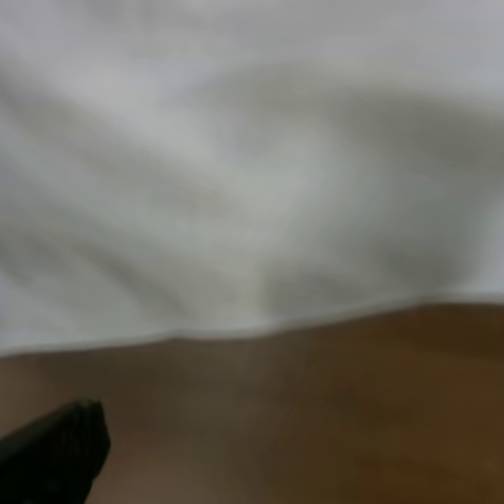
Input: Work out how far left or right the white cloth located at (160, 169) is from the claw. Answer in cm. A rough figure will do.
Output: Left 4 cm
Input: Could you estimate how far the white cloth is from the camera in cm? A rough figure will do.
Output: About 12 cm
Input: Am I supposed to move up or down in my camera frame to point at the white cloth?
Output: Up
